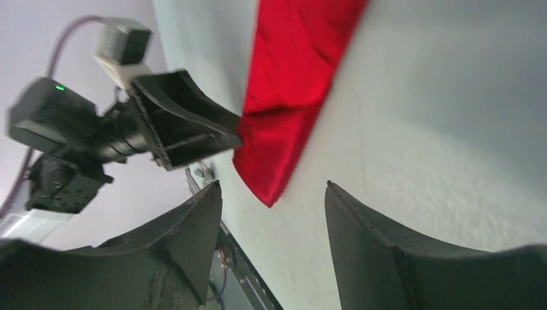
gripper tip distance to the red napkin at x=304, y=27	11.3cm
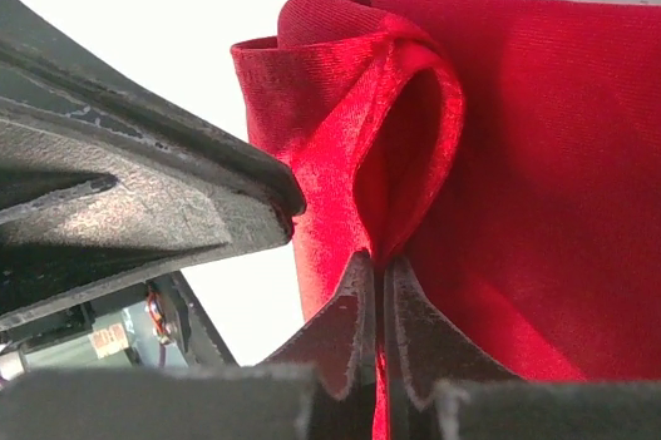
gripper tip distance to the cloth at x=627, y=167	7.3cm
